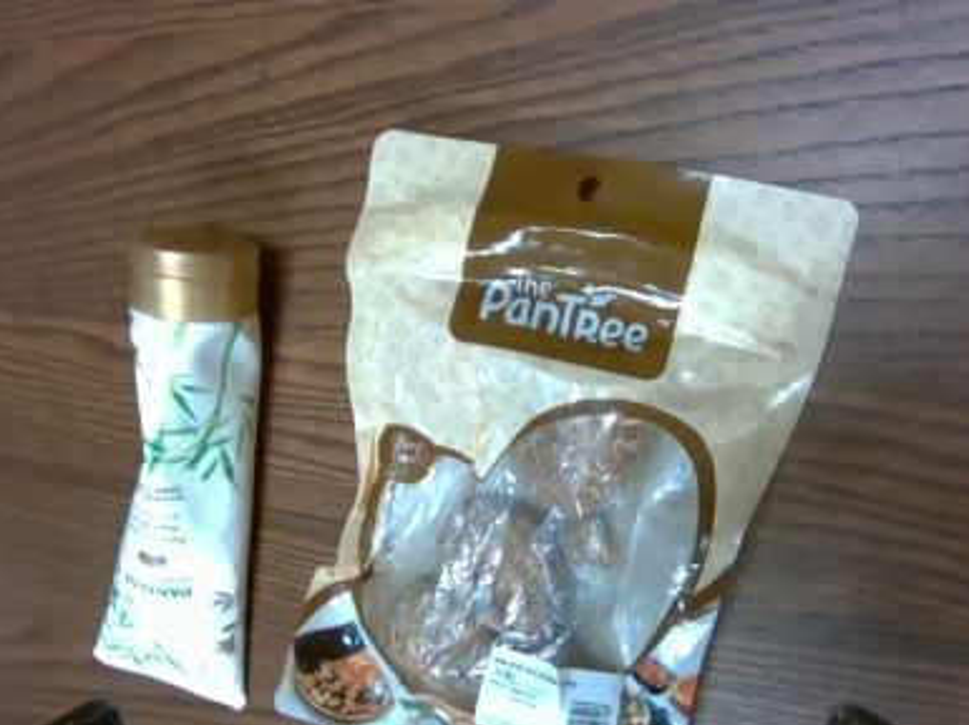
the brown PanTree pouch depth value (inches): 10.0
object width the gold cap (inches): 1.8
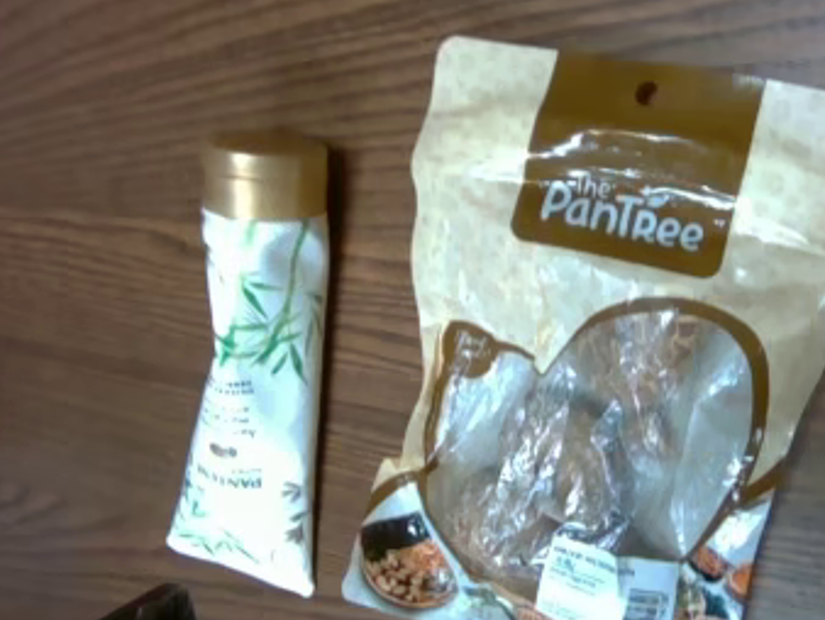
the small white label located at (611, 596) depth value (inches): 11.2
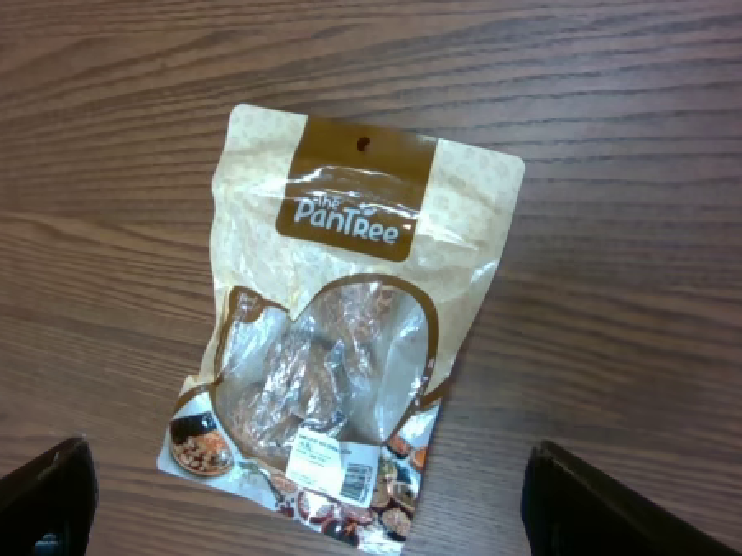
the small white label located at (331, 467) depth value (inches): 11.5
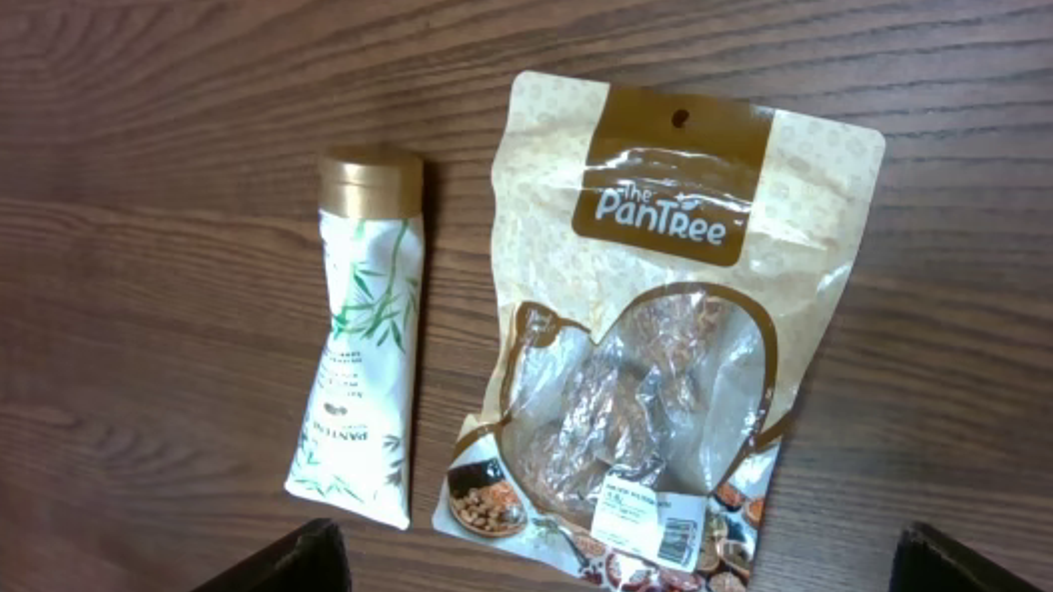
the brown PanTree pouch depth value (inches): 10.3
